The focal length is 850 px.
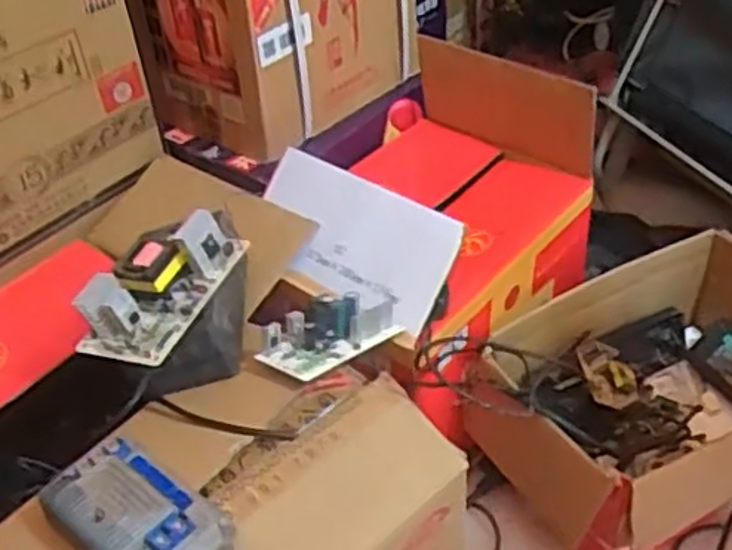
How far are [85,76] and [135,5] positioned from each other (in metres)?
0.108

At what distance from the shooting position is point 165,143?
3.600 feet

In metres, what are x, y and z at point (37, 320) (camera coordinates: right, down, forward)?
(-0.355, 0.049, 0.953)

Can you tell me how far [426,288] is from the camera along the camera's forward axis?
2.938 ft

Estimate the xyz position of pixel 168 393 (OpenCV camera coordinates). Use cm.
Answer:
(-18.7, 11.2, 83.2)

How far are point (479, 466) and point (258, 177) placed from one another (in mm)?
445

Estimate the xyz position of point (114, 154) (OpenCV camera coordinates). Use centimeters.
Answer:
(-30.1, -14.5, 103.8)

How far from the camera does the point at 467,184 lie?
109.5 centimetres

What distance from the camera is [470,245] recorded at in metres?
1.015

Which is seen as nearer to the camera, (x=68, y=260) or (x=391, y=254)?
(x=391, y=254)

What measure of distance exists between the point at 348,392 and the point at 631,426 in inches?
16.78

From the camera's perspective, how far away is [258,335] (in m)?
0.878

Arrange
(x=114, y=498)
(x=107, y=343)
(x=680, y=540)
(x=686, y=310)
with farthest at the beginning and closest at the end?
(x=686, y=310) > (x=680, y=540) > (x=107, y=343) > (x=114, y=498)

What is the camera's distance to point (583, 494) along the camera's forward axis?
2.886ft

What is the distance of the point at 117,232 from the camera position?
1042mm

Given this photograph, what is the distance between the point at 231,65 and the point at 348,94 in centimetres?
18.1

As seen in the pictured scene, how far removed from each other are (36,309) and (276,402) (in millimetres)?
331

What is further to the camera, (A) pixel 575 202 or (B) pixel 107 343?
(A) pixel 575 202

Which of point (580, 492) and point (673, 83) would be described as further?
point (673, 83)

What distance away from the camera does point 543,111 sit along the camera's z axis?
1.084 metres

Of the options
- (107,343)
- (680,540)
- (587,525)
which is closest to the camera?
(107,343)

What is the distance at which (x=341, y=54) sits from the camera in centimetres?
107.3

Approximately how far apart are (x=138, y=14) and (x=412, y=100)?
15.46 inches
